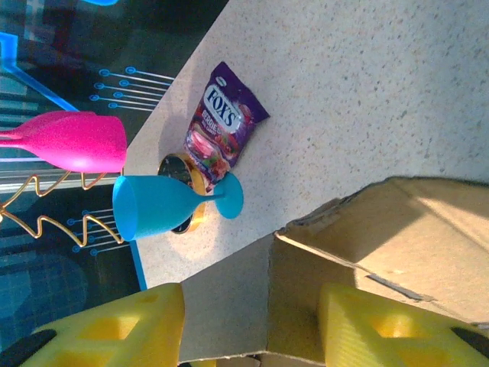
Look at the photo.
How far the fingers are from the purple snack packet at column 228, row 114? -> 13.9 in.
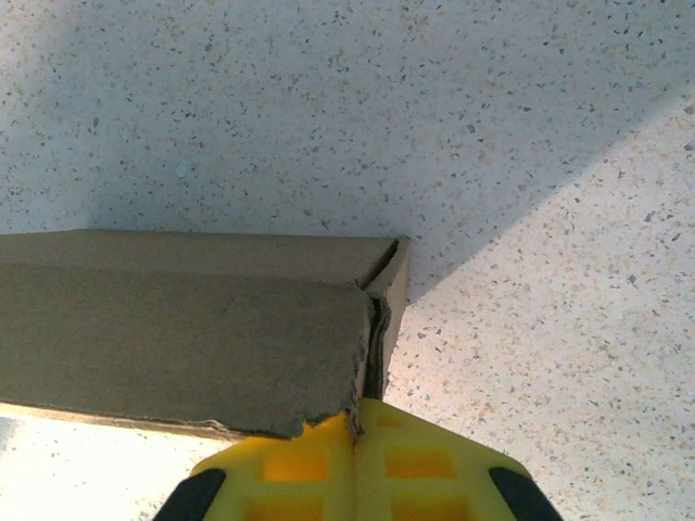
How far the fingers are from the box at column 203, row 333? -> 1.5 in.
